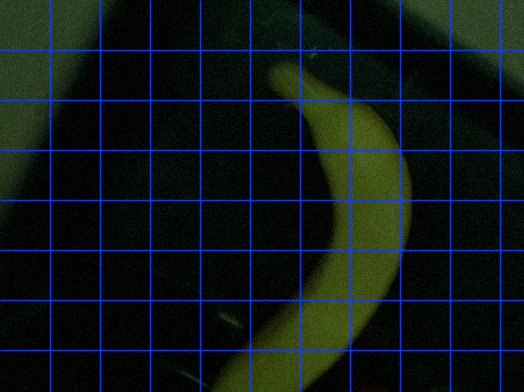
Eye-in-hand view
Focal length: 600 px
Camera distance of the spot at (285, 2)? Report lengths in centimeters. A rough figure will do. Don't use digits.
twenty-nine centimetres

